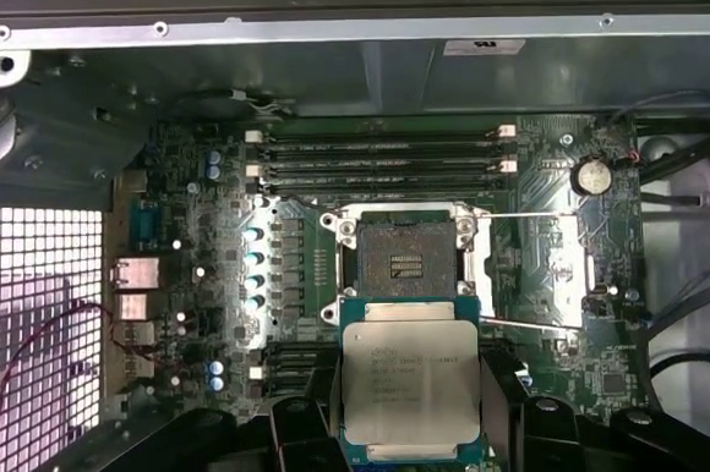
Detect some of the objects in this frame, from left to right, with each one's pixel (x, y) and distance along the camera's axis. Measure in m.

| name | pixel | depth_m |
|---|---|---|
| green computer motherboard | [260, 228] | 0.294 |
| black RAM slot | [339, 166] | 0.295 |
| black RAM slot | [391, 177] | 0.294 |
| metal CPU socket | [411, 388] | 0.153 |
| black RAM slot | [418, 137] | 0.296 |
| black RAM slot | [473, 186] | 0.292 |

